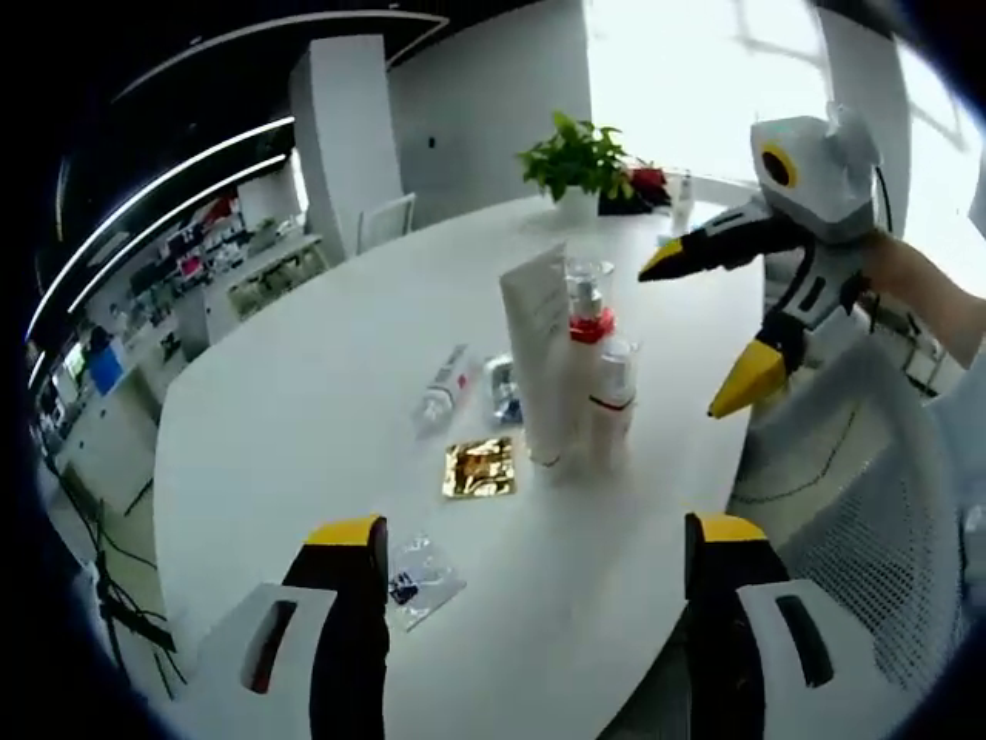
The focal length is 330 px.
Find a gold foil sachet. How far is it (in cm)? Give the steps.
Position in the image: (478, 466)
Edge pixels: (445, 471), (513, 466)
Size in pixels = √((513 − 445)² + (471 − 466)²) = 68 px
Actual size ≈ 6.3 cm
Depth = focal length × actual size / size in pixels = 330 × 6.3 / 68 = 30.6 cm
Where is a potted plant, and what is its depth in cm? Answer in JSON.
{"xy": [576, 165], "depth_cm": 79.8}
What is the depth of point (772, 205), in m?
0.15
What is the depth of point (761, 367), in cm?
12.7
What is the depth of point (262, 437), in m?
0.34
